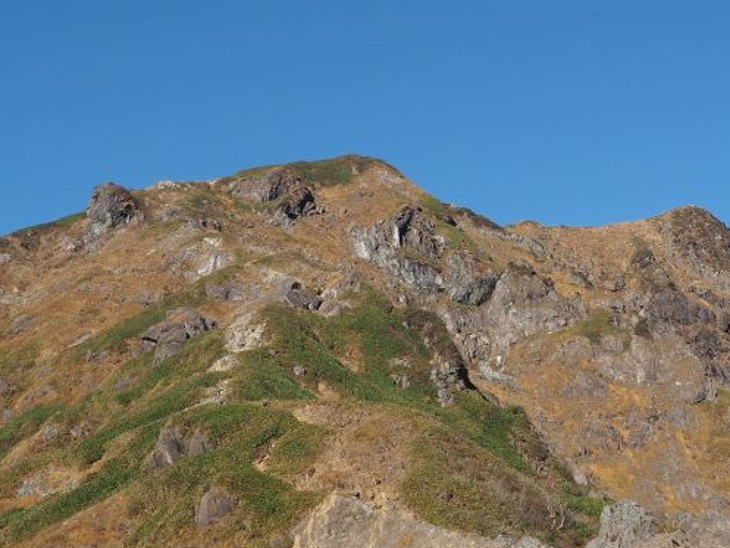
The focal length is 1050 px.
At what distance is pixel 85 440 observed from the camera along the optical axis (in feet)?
278

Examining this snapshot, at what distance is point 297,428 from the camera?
231 feet

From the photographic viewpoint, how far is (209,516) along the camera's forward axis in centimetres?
6412

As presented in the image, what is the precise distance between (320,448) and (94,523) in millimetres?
14041

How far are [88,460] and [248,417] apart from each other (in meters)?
15.2

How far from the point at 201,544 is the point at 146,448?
15.2 meters

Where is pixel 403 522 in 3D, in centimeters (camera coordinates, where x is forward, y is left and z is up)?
(5696, -224, -1315)

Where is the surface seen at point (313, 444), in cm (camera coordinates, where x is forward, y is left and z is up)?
(6806, 292, -1072)

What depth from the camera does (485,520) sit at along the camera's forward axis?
58751mm

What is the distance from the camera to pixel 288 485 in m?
65.1

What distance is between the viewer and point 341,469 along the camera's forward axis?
214 feet

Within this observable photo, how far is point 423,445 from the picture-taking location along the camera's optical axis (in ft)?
219

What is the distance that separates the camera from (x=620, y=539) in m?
43.7

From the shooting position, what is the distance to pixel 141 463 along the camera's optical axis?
74528mm

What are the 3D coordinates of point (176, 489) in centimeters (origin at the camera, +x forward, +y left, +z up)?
(6765, 1105, -1314)

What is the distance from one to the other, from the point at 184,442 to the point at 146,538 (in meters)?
8.42
